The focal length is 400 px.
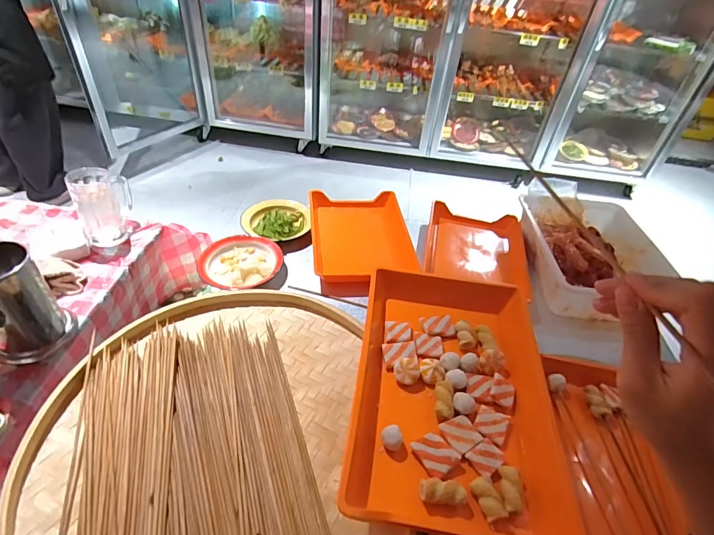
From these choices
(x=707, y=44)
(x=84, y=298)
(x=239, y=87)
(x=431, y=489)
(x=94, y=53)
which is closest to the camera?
(x=431, y=489)

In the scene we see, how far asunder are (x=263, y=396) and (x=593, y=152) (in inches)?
90.98

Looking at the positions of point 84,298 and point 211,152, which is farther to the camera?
point 211,152

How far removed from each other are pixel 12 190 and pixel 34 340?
1.608m

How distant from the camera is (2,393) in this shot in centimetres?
59.2

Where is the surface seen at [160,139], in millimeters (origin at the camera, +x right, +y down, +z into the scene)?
(-1150, -748, 2355)

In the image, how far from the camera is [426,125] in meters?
2.068

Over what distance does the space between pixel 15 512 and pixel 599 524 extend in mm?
675

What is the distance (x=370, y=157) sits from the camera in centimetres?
233.8

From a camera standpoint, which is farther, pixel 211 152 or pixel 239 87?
pixel 239 87

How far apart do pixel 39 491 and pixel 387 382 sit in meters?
0.439

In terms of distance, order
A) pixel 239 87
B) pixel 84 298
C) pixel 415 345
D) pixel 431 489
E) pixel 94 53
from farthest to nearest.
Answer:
pixel 239 87
pixel 94 53
pixel 84 298
pixel 415 345
pixel 431 489

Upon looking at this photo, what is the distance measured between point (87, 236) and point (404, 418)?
2.470 ft

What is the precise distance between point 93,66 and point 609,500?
2779 mm

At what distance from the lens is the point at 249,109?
7.797 feet

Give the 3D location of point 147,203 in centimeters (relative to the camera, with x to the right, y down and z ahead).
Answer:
(-95.0, -29.2, 182.8)

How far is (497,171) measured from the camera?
2.397 meters

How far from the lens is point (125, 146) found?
234.9 centimetres

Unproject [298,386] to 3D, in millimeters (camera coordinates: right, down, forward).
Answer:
(-87, 178, 601)

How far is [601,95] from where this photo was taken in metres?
2.083

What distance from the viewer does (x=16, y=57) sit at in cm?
144.4

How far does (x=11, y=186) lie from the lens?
182.1cm

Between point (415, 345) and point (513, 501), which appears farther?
point (415, 345)
